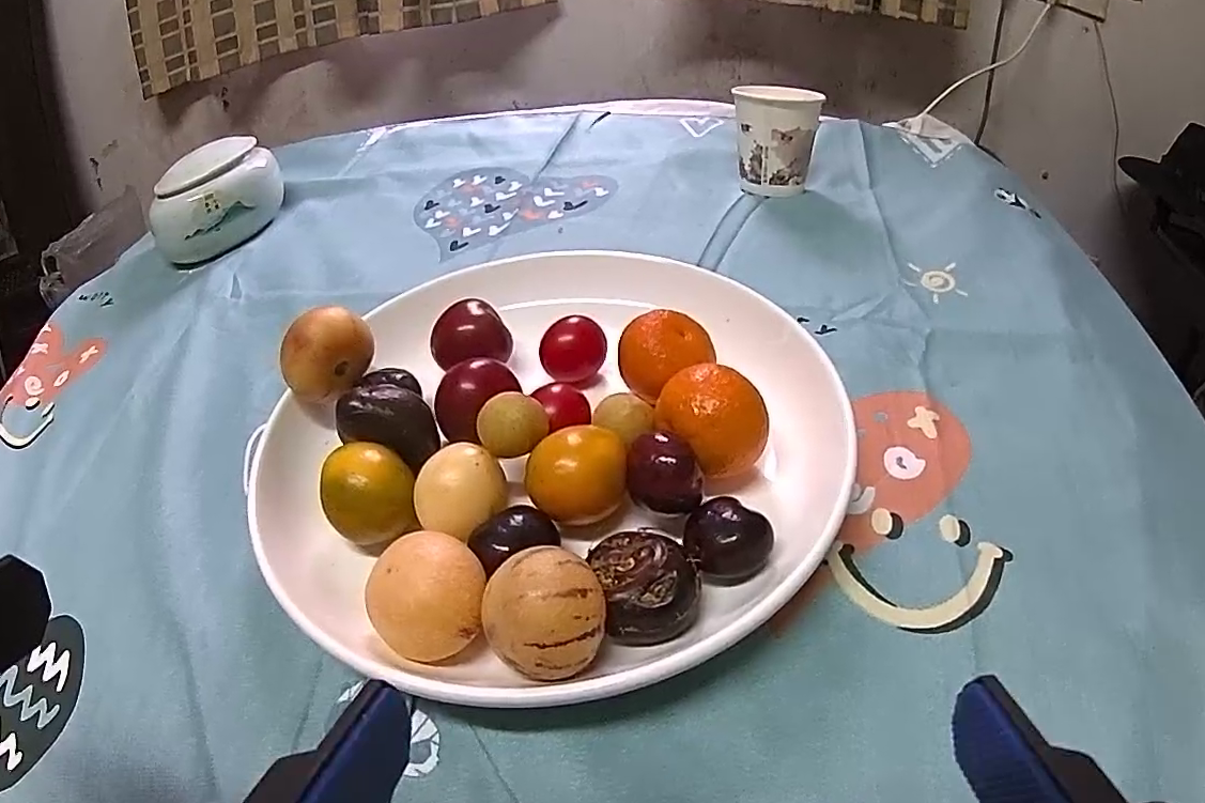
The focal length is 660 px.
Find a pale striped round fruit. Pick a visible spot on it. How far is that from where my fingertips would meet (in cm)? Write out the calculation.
Where the fingertips would meet: pixel (690, 680), depth ≈ 12.9 cm
Pale striped round fruit: pixel (542, 608), depth ≈ 18.6 cm
Forward = object depth − fingertip depth = 18.6 − 12.9 = 5.7 cm
Right of the fingertips ≈ -4.2 cm
Down from the fingertips ≈ -0.5 cm
Total distance = √(forward² + right² + down²) = √(5.7² + (-4.2)² + (-0.5)²) = 7.1 cm
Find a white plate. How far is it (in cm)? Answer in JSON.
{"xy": [803, 478], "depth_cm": 26.0}
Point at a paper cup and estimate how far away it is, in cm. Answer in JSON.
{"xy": [774, 116], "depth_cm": 42.2}
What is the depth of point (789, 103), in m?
0.41
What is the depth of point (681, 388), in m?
0.25
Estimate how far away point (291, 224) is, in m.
0.47
